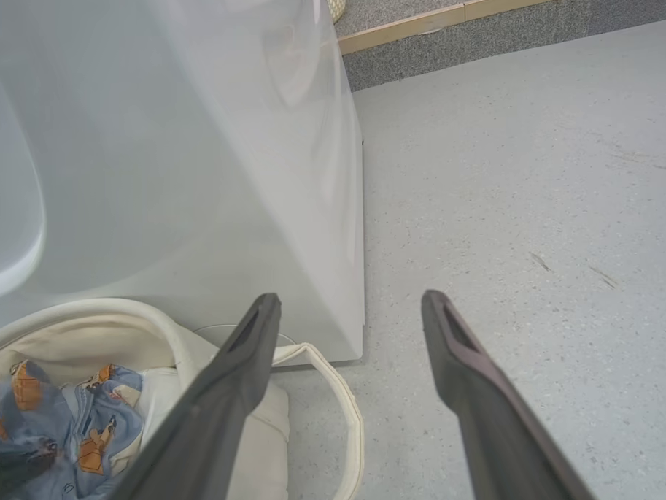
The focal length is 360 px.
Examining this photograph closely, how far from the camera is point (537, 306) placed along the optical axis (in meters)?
0.417

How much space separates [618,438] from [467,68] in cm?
71.6

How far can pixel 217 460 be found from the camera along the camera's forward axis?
6.5 cm

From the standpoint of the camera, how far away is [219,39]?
0.602 feet

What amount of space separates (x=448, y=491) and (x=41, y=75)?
419 millimetres

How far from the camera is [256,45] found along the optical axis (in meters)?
0.233

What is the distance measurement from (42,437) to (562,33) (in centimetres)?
101.9

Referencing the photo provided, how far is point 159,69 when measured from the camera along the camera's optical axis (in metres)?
0.155

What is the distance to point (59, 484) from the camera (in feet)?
0.892

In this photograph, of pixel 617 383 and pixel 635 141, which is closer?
pixel 617 383

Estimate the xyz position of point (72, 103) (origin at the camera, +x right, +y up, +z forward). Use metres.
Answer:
(-0.120, 0.067, 0.167)

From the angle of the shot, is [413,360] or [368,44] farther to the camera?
[368,44]

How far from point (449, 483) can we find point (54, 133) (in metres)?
0.403

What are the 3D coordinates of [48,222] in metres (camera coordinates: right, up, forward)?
(-0.181, 0.017, 0.233)

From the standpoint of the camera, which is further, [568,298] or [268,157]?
[568,298]

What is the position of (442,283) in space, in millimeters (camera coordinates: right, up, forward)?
(145, -45, 474)

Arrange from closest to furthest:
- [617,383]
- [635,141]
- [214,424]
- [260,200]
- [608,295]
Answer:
1. [214,424]
2. [260,200]
3. [617,383]
4. [608,295]
5. [635,141]

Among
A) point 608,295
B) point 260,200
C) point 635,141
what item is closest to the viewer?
point 260,200

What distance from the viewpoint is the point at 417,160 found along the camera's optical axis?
24.74 inches

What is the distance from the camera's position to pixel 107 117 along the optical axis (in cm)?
17.2

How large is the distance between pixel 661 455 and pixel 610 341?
11.3 cm

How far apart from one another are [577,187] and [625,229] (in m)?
0.093

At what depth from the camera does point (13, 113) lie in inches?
6.79
